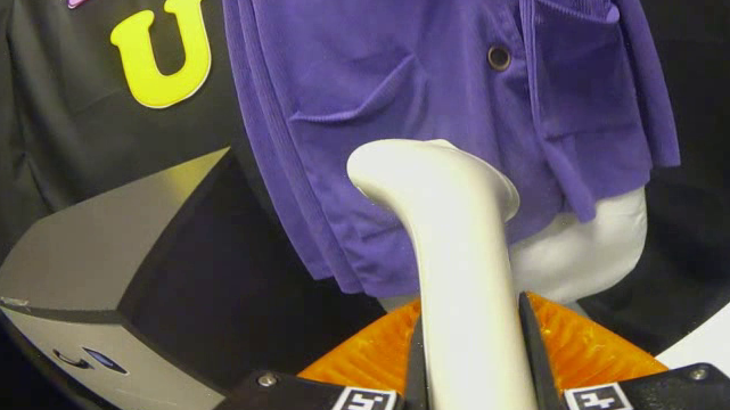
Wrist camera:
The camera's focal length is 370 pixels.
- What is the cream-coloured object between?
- It is between the two orange pads of the gripper.
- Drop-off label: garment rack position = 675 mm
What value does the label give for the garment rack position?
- The label gives the garment rack position as 675 mm.
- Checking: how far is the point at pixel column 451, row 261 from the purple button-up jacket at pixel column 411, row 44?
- 0.239 meters
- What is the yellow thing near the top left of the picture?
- It is a yellow letter U.
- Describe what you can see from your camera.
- A purple garment with a dark button hangs on a white form in front of dark fabric. A smooth cream-coloured object is held between the orange-padded jaws at the bottom, and a grey, angular object sits at the left. A yellow letter U is visible near the top left.
